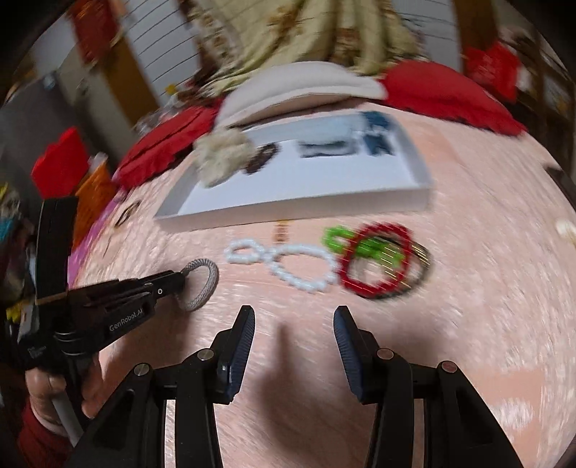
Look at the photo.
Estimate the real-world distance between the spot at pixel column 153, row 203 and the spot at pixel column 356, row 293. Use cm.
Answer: 39.1 cm
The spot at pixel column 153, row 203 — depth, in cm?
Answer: 36.0 cm
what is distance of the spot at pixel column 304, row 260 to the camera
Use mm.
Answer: 194 mm
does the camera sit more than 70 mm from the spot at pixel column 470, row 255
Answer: yes
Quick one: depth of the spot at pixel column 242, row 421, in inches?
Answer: 4.8 in
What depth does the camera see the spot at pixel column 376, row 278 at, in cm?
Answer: 16.4 cm
